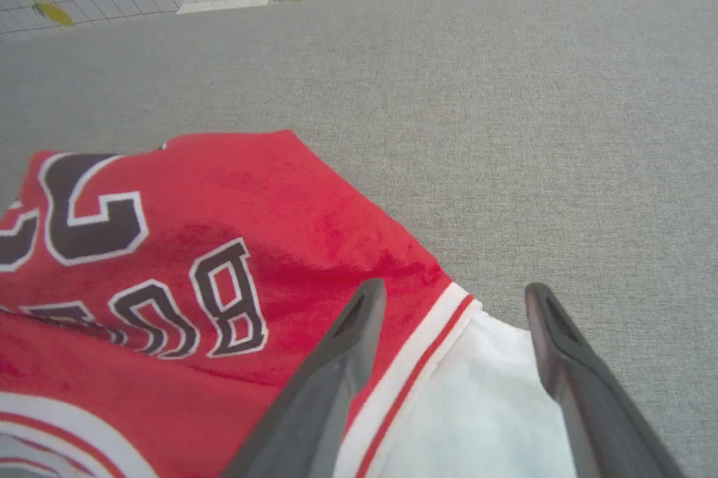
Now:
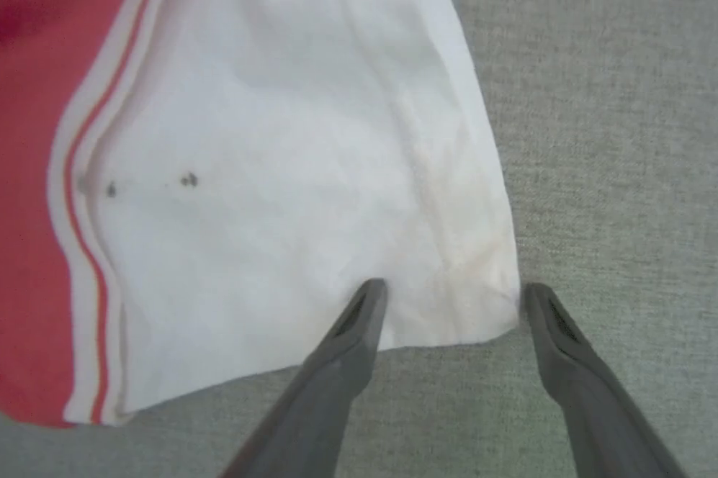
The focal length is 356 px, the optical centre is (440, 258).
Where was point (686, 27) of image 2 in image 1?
[551, 229]
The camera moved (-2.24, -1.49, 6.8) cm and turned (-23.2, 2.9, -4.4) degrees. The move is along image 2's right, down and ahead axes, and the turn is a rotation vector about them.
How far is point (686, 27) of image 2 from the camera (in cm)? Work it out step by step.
In image 1: (551, 229)
Lens distortion: too large to triangulate
Depth ≈ 10.8 cm
